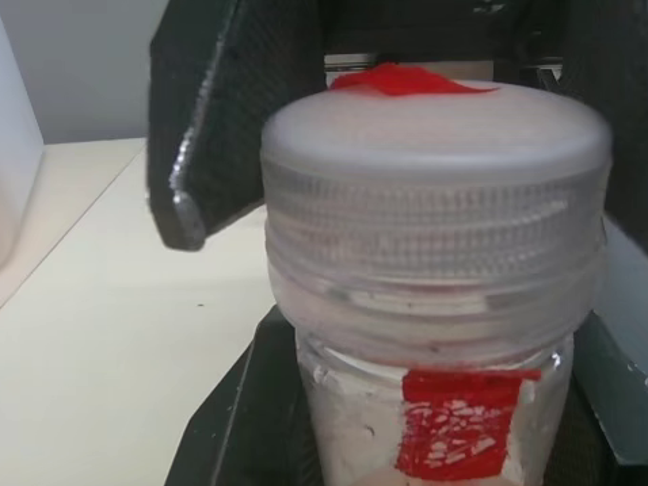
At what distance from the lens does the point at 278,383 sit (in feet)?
0.21

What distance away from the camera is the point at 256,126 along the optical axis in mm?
64

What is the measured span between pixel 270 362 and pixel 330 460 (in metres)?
0.01

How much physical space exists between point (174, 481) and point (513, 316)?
4.0 cm

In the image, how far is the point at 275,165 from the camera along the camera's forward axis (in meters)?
0.06

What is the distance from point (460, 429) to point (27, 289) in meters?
0.45

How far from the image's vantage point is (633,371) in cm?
6.0

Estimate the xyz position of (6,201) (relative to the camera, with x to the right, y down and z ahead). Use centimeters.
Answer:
(-25.8, -3.4, 45.4)

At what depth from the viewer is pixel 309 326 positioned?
58mm

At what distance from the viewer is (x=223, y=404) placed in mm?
64

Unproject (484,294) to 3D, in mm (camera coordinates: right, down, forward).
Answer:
(15, 5, 50)

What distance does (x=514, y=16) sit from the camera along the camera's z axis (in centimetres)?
9.0

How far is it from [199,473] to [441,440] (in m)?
0.03

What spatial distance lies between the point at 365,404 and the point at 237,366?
1.9 centimetres

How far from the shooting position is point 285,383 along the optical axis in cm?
6.3

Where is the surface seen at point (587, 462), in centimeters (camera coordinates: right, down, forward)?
(2.9, 2.4, 5.6)

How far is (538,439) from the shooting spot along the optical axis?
5.8 cm

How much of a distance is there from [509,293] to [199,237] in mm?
31
